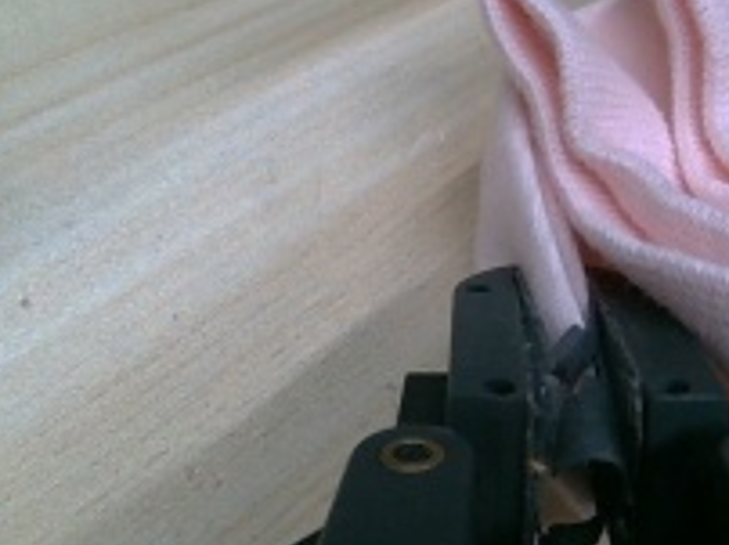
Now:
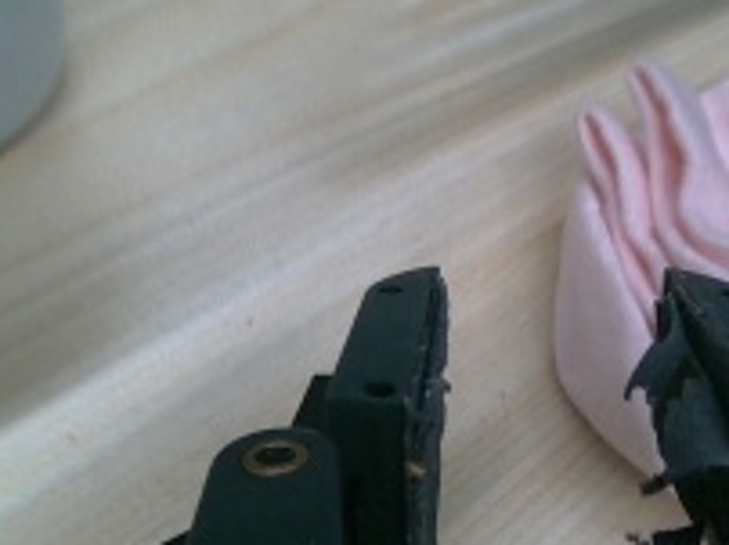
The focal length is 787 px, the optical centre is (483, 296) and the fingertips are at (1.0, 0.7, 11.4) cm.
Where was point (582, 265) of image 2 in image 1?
[508, 211]
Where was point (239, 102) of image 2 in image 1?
out of view
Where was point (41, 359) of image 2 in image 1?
out of view
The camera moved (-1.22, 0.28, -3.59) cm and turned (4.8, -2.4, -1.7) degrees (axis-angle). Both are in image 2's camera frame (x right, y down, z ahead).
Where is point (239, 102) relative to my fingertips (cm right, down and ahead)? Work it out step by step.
Match in image 1: out of view, so can't triangulate
Estimated depth ≈ 15.5 cm
Right of the camera = (x - centre x) * depth / focal length = (239 - 483) * 15.5 / 787 = -4.8 cm
Down from the camera = (y - centre y) * depth / focal length = (102 - 296) * 15.5 / 787 = -3.8 cm
From the fingertips = (right, down, depth) - fingertips = (-4.8, -3.8, 15.5) - (1.0, 0.7, 11.4) = (-5.8, -4.5, 4.1) cm
Between the fingers? no
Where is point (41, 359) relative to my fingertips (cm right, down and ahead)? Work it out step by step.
Match in image 1: out of view, so can't triangulate
Estimated depth ≈ 12.4 cm
Right of the camera = (x - centre x) * depth / focal length = (41 - 483) * 12.4 / 787 = -7.0 cm
Down from the camera = (y - centre y) * depth / focal length = (359 - 296) * 12.4 / 787 = 1.0 cm
From the fingertips = (right, down, depth) - fingertips = (-7.0, 1.0, 12.4) - (1.0, 0.7, 11.4) = (-8.0, 0.3, 1.0) cm
Between the fingers? no
